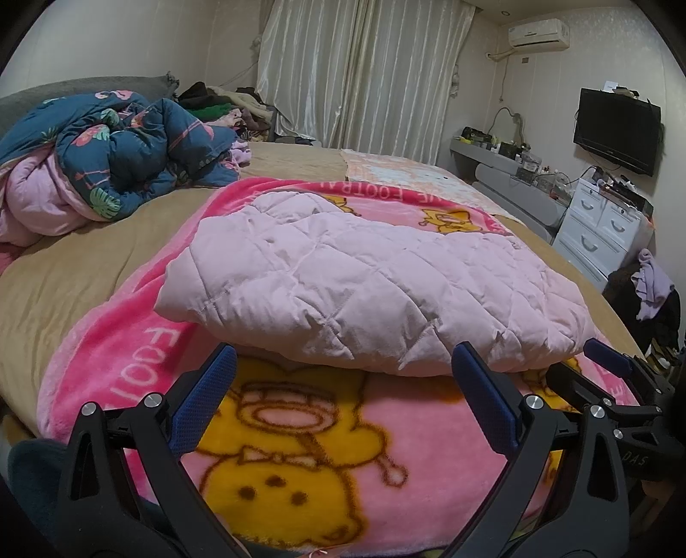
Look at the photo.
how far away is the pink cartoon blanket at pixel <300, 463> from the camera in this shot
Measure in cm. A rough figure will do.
around 18cm
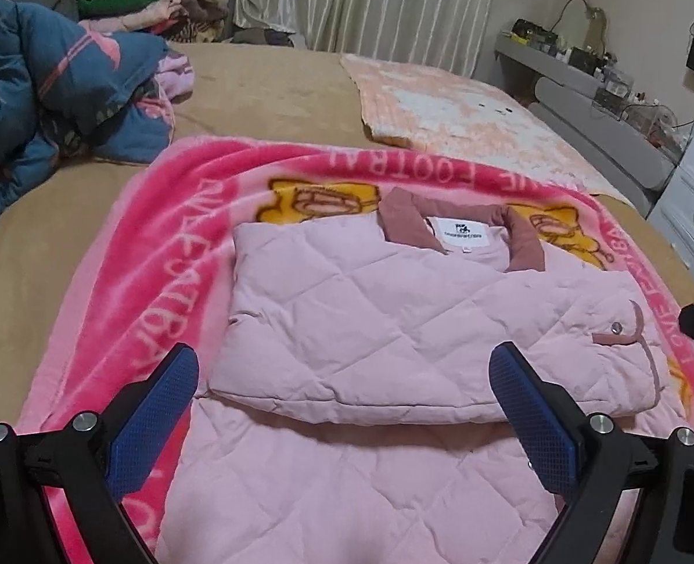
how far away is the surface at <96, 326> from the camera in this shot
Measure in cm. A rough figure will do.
around 30cm
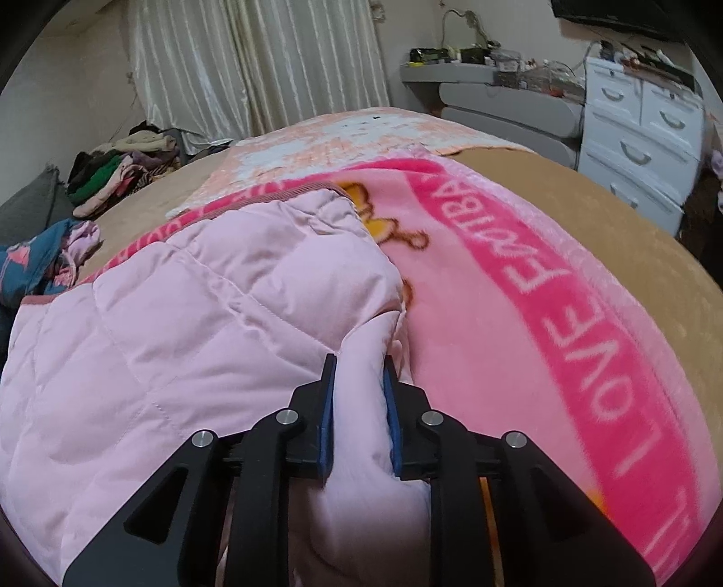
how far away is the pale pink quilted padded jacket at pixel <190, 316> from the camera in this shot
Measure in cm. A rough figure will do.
around 14cm
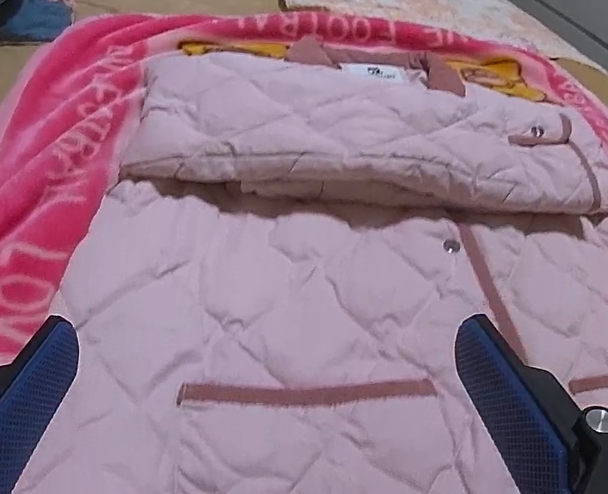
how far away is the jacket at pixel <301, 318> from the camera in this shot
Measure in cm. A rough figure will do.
around 29cm
